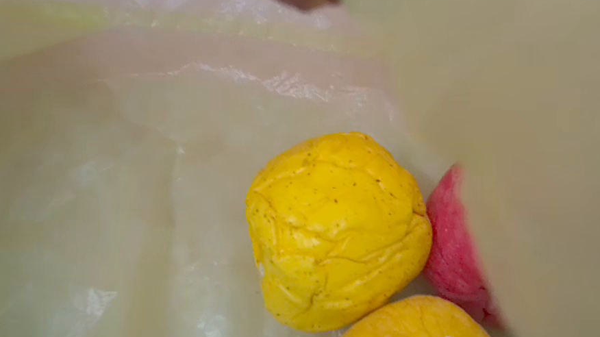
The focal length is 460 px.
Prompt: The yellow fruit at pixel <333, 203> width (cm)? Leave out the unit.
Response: 6.4

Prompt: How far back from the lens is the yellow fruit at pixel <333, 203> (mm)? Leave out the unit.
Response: 160

